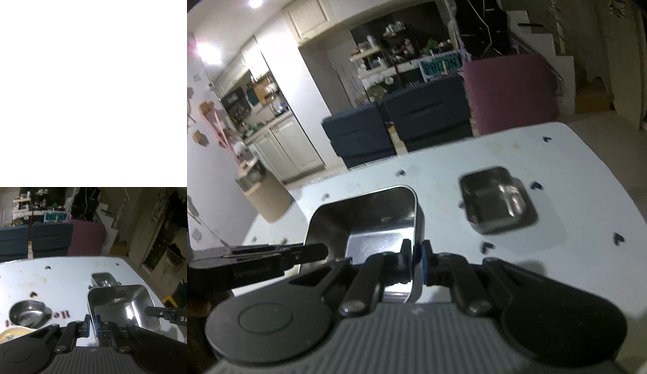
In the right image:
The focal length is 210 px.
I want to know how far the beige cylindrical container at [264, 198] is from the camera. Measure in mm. Estimated at 580 millimetres.
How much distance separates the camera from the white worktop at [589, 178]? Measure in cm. Looks like 35.6 centimetres.
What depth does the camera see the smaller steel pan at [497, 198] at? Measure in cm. Estimated at 41.0 centimetres.
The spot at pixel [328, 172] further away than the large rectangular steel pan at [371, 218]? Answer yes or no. yes
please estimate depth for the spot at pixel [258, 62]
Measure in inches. 59.3 inches from the camera.
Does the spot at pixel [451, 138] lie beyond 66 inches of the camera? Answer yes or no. no
